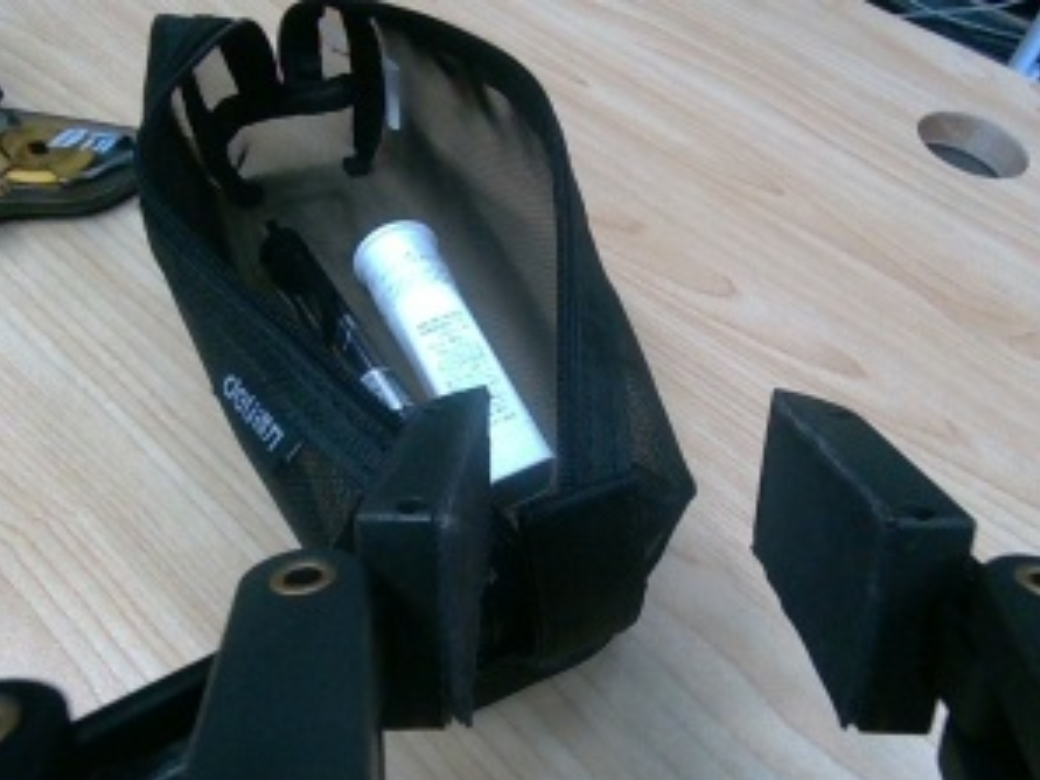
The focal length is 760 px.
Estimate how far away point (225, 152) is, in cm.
24.6
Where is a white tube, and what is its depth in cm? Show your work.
Position in the image: (400, 271)
Edges: (421, 379), (486, 344)
Apparent size = √((486 − 421)² + (379 − 344)²) = 74 px
True size ≈ 2.0 cm
Distance from the camera = focal length × true size / apparent size = 760 × 2.0 / 74 = 20.5 cm
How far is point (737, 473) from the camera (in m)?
0.218
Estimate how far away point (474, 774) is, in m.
0.163
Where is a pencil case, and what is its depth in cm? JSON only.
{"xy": [355, 127], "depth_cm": 26.3}
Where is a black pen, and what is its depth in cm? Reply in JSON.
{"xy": [299, 274], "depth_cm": 22.9}
